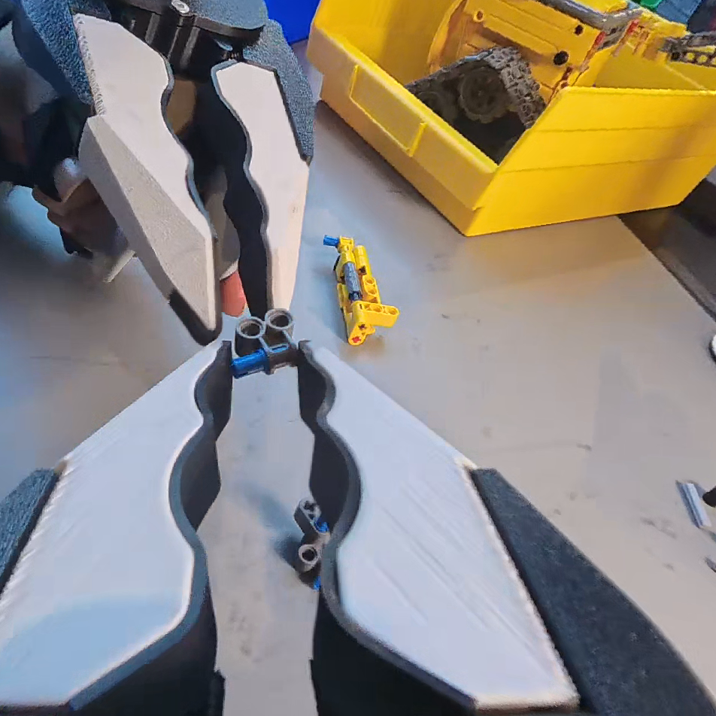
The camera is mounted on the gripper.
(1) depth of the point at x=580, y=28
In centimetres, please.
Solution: 42.6 centimeters.
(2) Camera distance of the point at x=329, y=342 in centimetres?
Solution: 30.1 centimeters.
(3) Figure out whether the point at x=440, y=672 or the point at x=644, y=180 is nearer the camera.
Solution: The point at x=440, y=672.
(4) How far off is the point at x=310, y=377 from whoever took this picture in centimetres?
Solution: 12.8 centimeters.
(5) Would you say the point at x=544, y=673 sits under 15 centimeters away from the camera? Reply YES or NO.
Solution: YES.
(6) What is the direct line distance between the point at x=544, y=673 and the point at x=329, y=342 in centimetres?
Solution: 24.0 centimeters.
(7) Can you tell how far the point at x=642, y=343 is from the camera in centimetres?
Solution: 39.8 centimeters.
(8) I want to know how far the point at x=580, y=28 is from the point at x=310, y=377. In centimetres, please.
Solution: 39.2 centimeters.
